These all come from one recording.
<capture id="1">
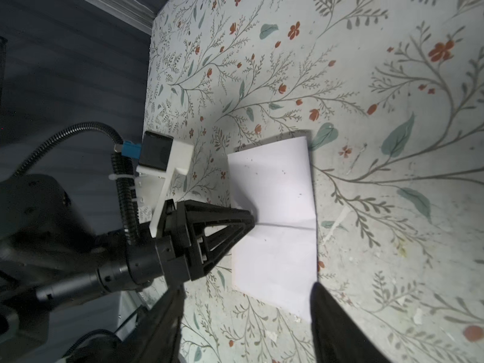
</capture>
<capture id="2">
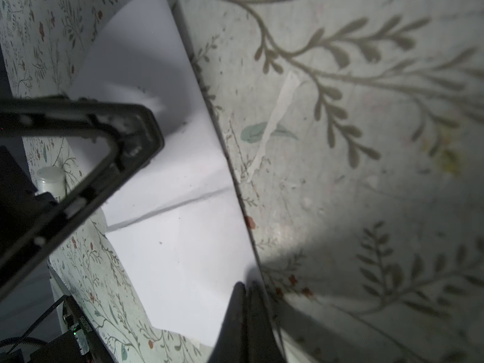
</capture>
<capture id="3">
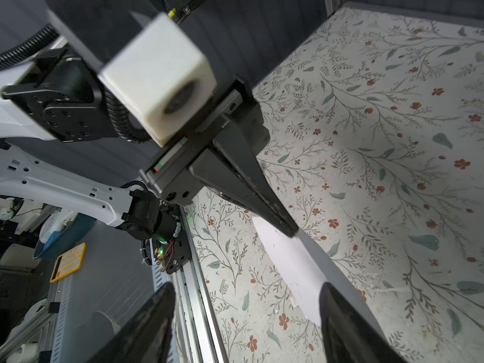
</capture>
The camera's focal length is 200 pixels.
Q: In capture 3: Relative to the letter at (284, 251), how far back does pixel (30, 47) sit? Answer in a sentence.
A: Taking the letter at (284, 251) as the reference, pixel (30, 47) is farther away by 4.1 cm.
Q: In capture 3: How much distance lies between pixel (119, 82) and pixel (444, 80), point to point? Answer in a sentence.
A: The actual distance between pixel (119, 82) and pixel (444, 80) is close to 52.1 cm.
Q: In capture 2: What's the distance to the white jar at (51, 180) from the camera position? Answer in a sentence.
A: Seen from the camera, the white jar at (51, 180) lies at a depth of 25.5 cm.
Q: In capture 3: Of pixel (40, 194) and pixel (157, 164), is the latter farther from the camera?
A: Nope.
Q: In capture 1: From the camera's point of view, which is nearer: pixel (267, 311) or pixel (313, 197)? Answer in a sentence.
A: Comparing how far pixel (267, 311) and pixel (313, 197) are from the camera, the nearer is pixel (313, 197).
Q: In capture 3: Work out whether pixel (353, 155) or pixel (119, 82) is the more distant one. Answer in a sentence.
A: Of pixel (353, 155) and pixel (119, 82), the more remote from the camera is pixel (353, 155).
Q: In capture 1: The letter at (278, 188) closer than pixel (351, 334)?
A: Nope.
